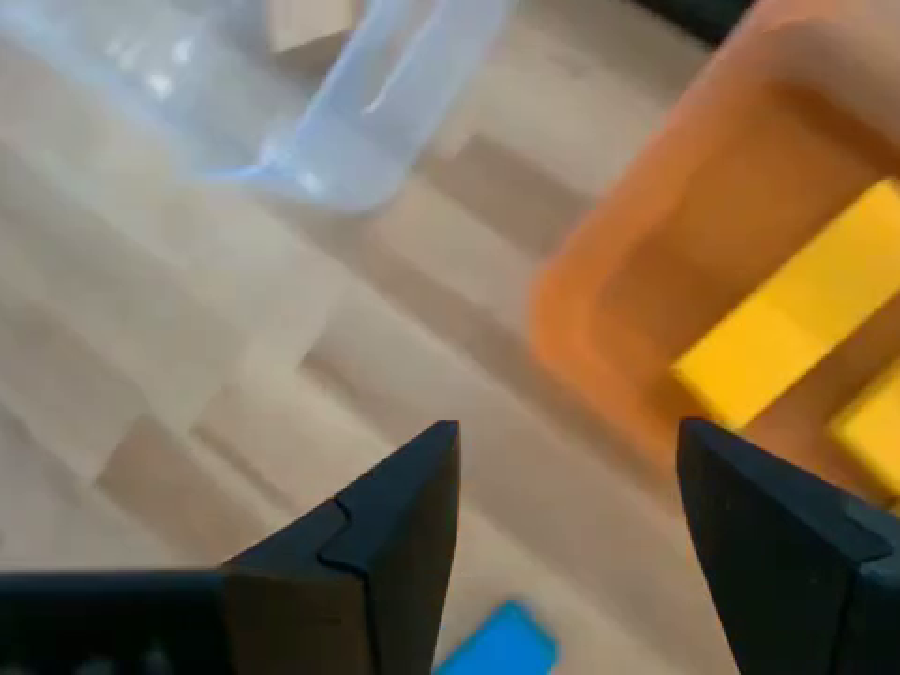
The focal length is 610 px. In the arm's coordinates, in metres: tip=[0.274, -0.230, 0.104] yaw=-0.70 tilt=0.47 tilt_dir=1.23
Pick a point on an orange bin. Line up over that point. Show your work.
Orange bin: pixel (672, 272)
Where the gripper would land: (602, 413)
Gap right in the image ≈ 0.026 m
Gap up in the image ≈ 0.050 m
Image right, in the arm's axes = (cos(yaw), sin(yaw)) = (cos(-0.70), sin(-0.70)) = (0.765, -0.644)
Image up, in the arm's axes = (-sin(yaw), cos(yaw)) = (0.644, 0.765)
Move = gap right · image right + gap up · image up = 0.026 · (0.765, -0.644) + 0.050 · (0.644, 0.765) = (0.052, 0.022) m
Goal = tip + move = (0.274, -0.230) + (0.052, 0.022) = (0.326, -0.208) m
Length of the move = √(0.052² + 0.022²) = 0.056 m
Lined up before moving (within 0.02 m)? 0.056 ≥ 0.02, so no
